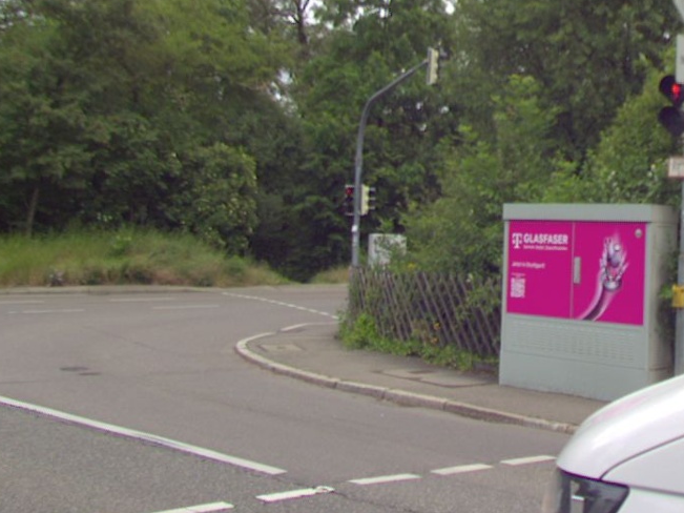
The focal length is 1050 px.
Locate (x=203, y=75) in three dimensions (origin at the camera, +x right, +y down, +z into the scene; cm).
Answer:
(-554, -700, 4227)

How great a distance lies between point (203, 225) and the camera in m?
34.5

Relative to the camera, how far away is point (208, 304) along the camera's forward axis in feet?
86.3

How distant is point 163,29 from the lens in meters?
34.3

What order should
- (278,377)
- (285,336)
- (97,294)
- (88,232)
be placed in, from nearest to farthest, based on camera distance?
(278,377)
(285,336)
(97,294)
(88,232)

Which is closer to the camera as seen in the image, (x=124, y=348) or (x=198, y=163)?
(x=124, y=348)

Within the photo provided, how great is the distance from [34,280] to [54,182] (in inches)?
205

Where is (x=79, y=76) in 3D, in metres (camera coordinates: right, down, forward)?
(-8.01, -5.34, 32.94)

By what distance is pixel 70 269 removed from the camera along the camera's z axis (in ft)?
101

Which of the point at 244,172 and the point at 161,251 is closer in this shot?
the point at 161,251

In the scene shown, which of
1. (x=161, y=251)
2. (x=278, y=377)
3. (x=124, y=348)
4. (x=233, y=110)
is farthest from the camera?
(x=233, y=110)

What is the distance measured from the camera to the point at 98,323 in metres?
20.8

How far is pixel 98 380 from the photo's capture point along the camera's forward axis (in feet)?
41.1

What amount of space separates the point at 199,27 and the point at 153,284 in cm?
1111

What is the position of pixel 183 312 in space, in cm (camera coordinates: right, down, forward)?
(-348, 119, 2364)

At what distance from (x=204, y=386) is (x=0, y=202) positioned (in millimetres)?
23524

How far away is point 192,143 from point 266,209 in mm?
3268

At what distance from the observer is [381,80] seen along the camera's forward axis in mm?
37483

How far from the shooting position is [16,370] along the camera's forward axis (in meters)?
13.4

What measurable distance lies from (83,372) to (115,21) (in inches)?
875

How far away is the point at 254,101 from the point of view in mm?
40425

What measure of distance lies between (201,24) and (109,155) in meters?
6.31

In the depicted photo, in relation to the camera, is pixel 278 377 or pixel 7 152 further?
pixel 7 152
